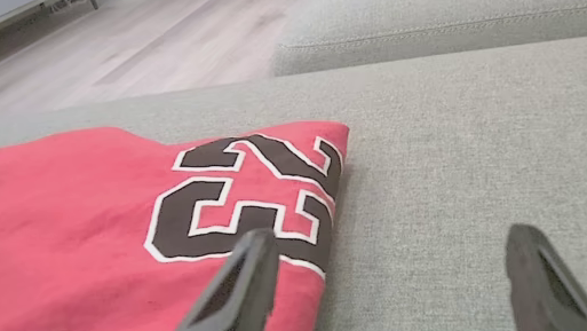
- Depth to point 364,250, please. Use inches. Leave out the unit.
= 9.3
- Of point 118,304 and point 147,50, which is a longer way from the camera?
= point 147,50
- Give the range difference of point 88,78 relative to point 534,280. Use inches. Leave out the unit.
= 78.8
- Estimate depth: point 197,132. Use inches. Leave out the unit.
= 15.4
